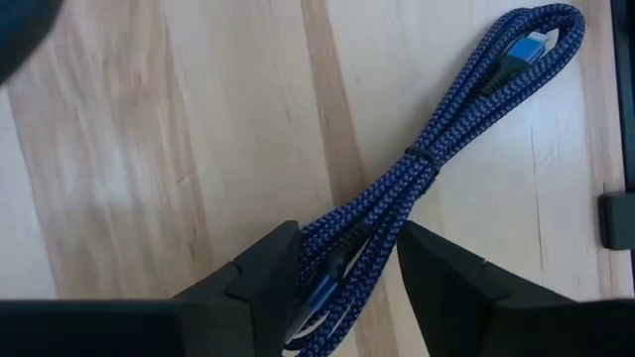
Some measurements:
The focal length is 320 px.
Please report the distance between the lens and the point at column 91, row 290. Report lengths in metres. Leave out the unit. 0.086
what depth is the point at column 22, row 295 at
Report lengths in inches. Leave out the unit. 3.2
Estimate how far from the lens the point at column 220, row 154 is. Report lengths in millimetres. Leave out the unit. 90
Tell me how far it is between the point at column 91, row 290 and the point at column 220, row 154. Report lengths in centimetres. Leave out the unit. 5.0
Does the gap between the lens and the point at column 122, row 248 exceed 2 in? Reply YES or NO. YES
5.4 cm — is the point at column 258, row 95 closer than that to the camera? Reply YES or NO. NO
